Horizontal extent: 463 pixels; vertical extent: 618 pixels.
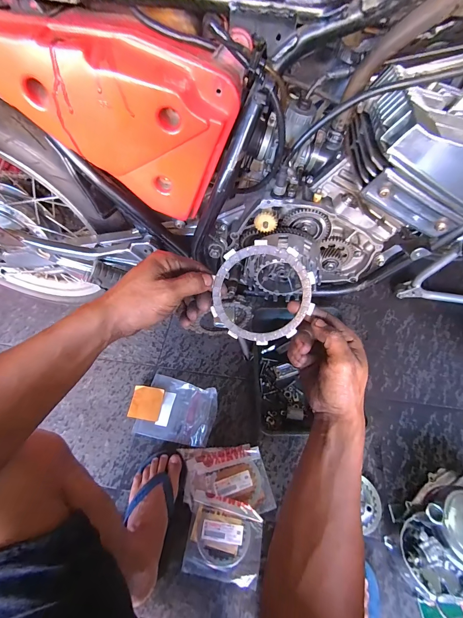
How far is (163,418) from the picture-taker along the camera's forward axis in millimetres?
719

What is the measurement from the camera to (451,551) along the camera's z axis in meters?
0.509

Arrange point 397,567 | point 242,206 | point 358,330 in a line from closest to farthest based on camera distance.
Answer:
point 242,206 → point 397,567 → point 358,330

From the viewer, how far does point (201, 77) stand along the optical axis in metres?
0.286

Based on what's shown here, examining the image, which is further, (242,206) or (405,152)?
(242,206)

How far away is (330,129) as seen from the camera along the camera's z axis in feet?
1.229

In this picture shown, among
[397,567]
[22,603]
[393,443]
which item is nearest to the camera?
[22,603]

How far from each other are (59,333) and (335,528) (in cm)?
33.0

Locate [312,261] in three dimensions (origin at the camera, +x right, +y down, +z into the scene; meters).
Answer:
(0.122, -0.071, 0.422)

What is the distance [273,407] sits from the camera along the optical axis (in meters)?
0.717

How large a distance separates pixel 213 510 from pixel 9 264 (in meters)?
0.676

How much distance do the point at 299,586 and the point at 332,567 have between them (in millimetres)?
37

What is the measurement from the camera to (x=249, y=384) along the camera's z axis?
2.494 ft

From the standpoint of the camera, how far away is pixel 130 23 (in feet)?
0.952

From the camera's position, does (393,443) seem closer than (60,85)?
No

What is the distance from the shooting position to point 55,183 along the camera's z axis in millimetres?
496

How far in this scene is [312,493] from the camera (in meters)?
0.306

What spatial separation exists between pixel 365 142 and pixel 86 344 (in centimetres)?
40.1

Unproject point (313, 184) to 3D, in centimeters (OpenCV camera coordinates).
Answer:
(11.9, -18.1, 41.2)

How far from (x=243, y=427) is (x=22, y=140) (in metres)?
0.718

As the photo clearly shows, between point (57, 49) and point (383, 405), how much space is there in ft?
2.873

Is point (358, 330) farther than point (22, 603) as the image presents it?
Yes

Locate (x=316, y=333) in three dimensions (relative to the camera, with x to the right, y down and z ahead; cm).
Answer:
(9.6, 2.8, 31.7)
